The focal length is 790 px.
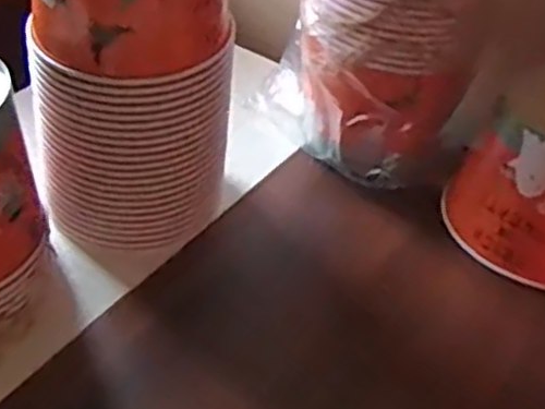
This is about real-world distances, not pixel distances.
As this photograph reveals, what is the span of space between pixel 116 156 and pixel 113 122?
0.116ft

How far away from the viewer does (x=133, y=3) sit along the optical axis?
1.755ft

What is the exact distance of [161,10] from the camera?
1.794 feet

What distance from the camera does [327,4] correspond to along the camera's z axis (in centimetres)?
69.7

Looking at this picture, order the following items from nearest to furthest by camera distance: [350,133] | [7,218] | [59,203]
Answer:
[7,218]
[59,203]
[350,133]

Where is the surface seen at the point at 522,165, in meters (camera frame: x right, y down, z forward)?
(0.198, -0.032, 0.660)

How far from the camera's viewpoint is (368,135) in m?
0.734

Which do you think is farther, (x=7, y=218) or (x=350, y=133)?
(x=350, y=133)

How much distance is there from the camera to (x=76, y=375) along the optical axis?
57.4 cm

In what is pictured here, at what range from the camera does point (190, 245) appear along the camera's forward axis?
0.688 metres

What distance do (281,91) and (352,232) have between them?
0.185m

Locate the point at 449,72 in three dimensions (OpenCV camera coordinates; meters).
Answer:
(0.155, -0.117, 0.714)

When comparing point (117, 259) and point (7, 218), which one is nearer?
point (7, 218)

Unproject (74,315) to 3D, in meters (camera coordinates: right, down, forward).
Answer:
(-0.156, 0.088, 0.614)

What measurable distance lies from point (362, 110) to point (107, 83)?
0.247 meters

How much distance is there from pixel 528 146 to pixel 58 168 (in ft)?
1.236

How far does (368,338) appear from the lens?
2.167ft

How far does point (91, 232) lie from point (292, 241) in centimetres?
17.9

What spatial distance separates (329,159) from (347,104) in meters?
0.088

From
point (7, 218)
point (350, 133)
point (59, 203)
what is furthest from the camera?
point (350, 133)

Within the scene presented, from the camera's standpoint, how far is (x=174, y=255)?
2.244 feet

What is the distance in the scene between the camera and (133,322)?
62.1cm
